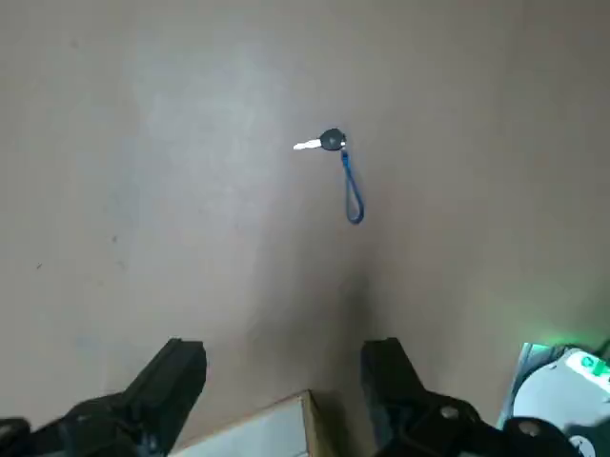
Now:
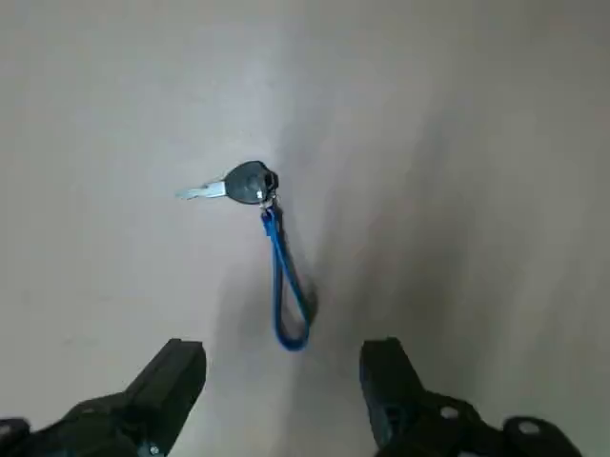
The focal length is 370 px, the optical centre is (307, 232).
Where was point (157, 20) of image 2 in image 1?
[284, 59]
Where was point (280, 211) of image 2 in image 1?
[346, 153]
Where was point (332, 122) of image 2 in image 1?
[370, 108]
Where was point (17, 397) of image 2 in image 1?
[212, 258]
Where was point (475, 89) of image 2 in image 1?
[438, 89]
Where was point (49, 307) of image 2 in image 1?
[228, 208]
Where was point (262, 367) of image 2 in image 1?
[338, 235]
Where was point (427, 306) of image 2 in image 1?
[419, 198]
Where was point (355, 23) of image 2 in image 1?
[380, 59]
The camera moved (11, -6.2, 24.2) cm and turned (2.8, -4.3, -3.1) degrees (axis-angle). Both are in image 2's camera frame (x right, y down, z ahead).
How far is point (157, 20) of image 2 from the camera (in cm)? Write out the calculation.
In image 1: (284, 59)
Lens distortion: small
With the camera's turn undone = (284, 59) rotated by (-2.8, 4.3, 3.1) degrees = (321, 80)
Parallax in x = 321 − 157 = 164 px
Pixels from centre = 321 − 307 = 14 px
Depth = (focal length × move right − pixels from centre × move ahead) / parallax = (370 × 11 − 14 × 24.2) / 164 = (4070 − 338.8) / 164 = 3731.2 / 164 = 22.8 cm
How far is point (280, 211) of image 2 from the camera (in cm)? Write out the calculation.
In image 1: (346, 153)
Lens distortion: small
With the camera's turn undone = (346, 153) rotated by (-2.8, 4.3, 3.1) degrees = (378, 174)
Parallax in x = 378 − 280 = 98 px
Pixels from centre = 378 − 307 = 71 px
Depth = (focal length × move right − pixels from centre × move ahead) / parallax = (370 × 11 − 71 × 24.2) / 98 = (4070 − 1718.2) / 98 = 2351.8 / 98 = 24.0 cm
